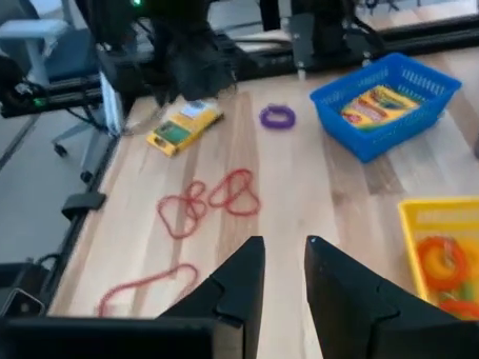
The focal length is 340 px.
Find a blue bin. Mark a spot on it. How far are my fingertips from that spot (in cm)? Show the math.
Where the fingertips would meet: pixel (285, 249), depth ~ 10.9 cm
Blue bin: pixel (395, 72), depth ~ 48.4 cm
Forward = object depth - fingertip depth = 48.4 - 10.9 = 37.5 cm
Right of the fingertips ~ 19.4 cm
Down from the fingertips ~ -18.9 cm
Distance = sqrt(forward**2 + right**2 + down**2) = sqrt(37.5**2 + 19.4**2 + (-18.9)**2) = 46.3 cm
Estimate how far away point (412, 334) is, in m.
0.047
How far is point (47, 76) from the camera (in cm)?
149.7
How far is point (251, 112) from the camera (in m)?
0.547
